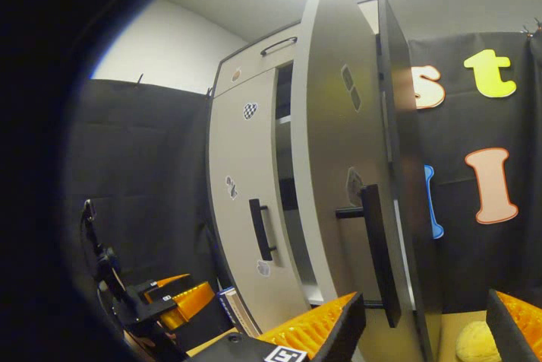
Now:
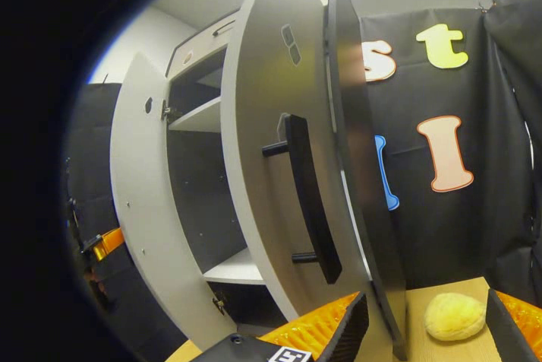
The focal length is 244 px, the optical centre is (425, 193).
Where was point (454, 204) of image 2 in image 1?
[497, 236]
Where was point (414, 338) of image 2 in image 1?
[443, 360]
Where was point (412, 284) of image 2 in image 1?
[448, 308]
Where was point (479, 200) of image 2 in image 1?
[522, 233]
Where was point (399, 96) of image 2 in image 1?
[448, 125]
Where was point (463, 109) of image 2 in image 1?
[510, 140]
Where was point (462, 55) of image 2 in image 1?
[510, 84]
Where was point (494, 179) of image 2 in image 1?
[538, 214]
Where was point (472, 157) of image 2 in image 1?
[518, 190]
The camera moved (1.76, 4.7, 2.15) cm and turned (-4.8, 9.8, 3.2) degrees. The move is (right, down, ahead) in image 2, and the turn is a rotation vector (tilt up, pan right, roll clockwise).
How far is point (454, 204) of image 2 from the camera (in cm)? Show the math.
Same point in image 1: (497, 236)
Lens distortion: too large to triangulate
Depth ≈ 94.3 cm
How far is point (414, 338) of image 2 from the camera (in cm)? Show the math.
Same point in image 1: (443, 360)
Lens distortion: too large to triangulate
Depth ≈ 55.7 cm
